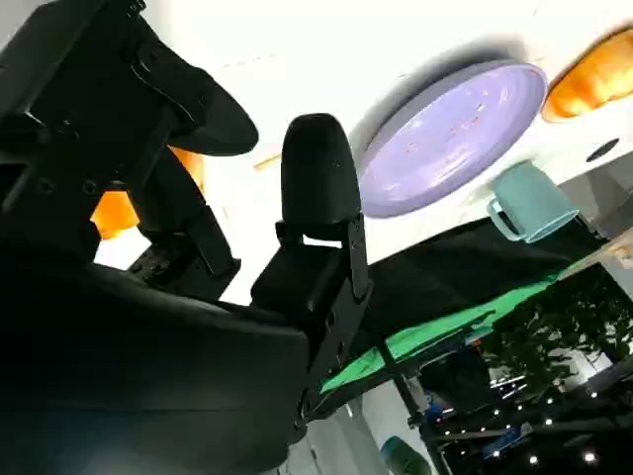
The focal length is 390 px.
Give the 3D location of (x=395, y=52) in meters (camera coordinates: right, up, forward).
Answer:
(0.052, 0.126, 0.256)

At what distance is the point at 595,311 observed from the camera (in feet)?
12.131

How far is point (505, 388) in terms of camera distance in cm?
485.8

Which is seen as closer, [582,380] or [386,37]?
[386,37]

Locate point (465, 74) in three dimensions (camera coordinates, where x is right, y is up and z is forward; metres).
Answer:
(0.108, 0.121, 0.280)

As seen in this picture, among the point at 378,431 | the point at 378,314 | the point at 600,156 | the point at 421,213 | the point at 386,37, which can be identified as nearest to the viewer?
the point at 386,37

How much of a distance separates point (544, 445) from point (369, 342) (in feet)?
19.236

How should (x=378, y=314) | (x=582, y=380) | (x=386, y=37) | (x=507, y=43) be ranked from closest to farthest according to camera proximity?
(x=386, y=37) → (x=507, y=43) → (x=378, y=314) → (x=582, y=380)

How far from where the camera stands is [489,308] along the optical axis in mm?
1111

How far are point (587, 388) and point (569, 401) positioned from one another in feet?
1.099

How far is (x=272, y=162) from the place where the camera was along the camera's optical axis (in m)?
0.300

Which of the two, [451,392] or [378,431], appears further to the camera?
[451,392]

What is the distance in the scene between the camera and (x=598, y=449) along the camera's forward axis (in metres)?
4.806

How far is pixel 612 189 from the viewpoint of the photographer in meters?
1.765

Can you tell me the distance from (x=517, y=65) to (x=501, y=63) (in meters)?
0.015

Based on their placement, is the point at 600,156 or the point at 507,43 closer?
the point at 507,43

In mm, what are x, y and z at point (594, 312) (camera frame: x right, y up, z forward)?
(2677, -686, 3696)

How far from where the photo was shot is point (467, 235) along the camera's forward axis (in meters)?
1.063

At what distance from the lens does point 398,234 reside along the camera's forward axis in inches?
22.59

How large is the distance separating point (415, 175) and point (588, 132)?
1.090ft

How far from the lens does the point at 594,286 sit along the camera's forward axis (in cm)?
365.6

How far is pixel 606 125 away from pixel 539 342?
403.1 cm

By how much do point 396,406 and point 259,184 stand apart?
1746 millimetres
